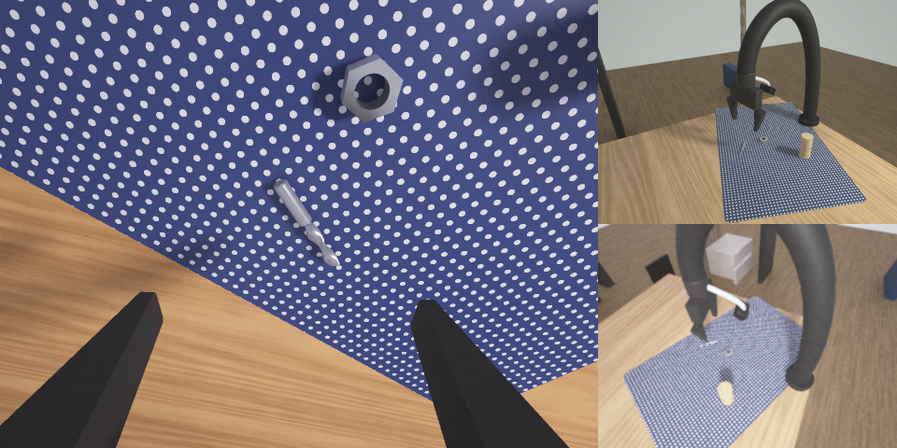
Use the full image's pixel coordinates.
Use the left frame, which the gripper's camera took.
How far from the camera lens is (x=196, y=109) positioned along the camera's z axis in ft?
0.59

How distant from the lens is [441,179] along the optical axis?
200 mm

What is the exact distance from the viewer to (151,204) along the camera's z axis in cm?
21.7

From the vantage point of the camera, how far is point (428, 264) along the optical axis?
238 millimetres

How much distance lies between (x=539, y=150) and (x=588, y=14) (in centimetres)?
6.4

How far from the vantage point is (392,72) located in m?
0.15

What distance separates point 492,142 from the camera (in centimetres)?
18.6

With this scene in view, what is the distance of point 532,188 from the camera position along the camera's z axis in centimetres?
20.1

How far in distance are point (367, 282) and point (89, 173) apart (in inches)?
7.80

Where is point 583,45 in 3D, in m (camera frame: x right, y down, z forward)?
(0.133, -0.084, 0.158)

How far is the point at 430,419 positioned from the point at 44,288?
39.1 centimetres

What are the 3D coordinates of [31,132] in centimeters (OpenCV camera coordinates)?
(-15.2, -5.2, 19.2)

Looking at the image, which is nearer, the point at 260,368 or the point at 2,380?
the point at 260,368

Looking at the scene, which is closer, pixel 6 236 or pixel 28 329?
pixel 6 236

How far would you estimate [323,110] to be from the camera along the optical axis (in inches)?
7.05

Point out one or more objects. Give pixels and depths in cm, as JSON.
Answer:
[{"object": "nut", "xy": [379, 102], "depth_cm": 16.7}]

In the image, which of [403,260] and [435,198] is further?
[403,260]

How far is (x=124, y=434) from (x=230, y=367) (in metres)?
0.21
